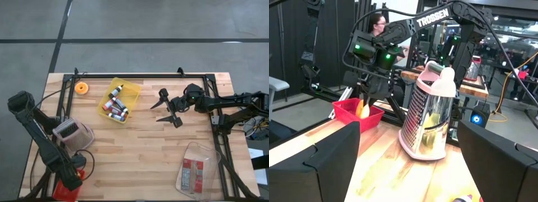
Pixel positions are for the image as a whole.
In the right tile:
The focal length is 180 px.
> distance from camera to the fruit at pixel [360, 109]?
Maybe 0.59 metres.
> distance from camera to point [500, 162]?
Maybe 0.07 metres.
> distance from camera to point [507, 27]?
Maybe 3.82 metres.
> distance from camera to point [524, 108]?
Maybe 4.40 metres.
> distance from camera to point [516, 46]?
Maybe 3.87 metres.
> distance from camera to point [345, 17]?
Maybe 3.14 metres.
